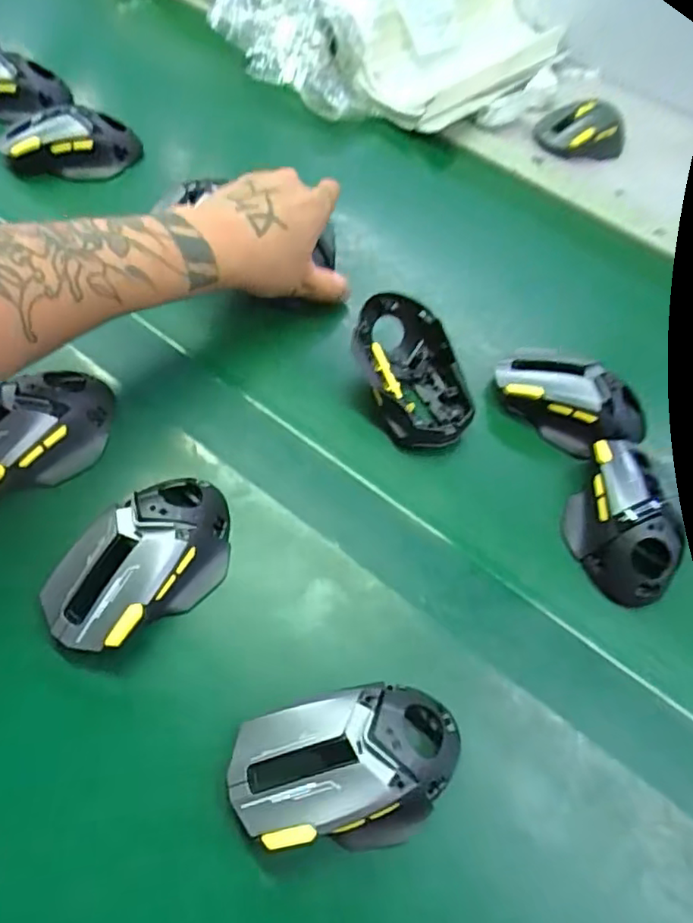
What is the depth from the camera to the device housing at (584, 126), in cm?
63.4
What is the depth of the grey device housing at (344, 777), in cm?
30.9
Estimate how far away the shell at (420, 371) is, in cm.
45.0
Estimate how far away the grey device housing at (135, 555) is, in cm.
35.5
